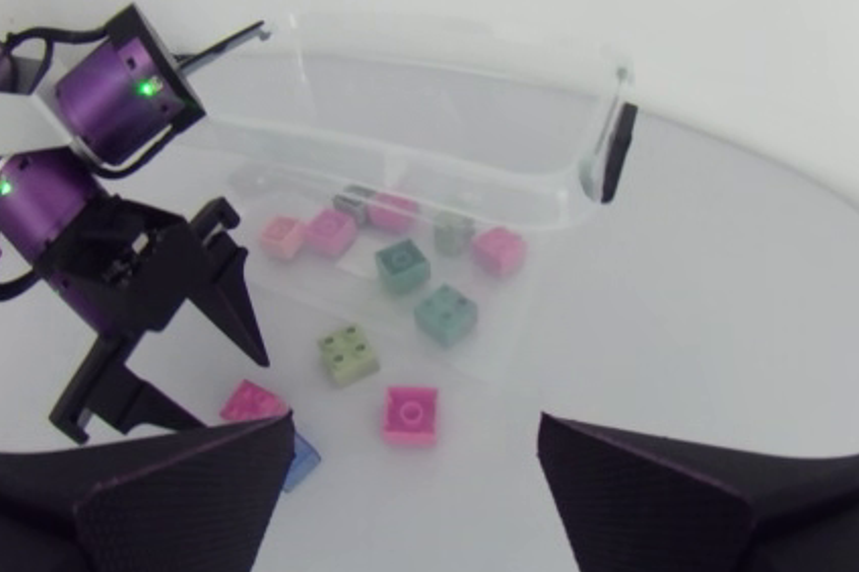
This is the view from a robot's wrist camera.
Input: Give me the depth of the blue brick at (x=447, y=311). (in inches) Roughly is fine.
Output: 12 inches
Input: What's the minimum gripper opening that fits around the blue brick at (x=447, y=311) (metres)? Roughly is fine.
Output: 0.04 metres
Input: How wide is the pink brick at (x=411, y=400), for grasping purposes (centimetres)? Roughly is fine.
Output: 3 centimetres
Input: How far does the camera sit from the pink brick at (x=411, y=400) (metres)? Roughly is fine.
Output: 0.28 metres
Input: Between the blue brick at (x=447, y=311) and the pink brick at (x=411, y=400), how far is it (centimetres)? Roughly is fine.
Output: 7 centimetres
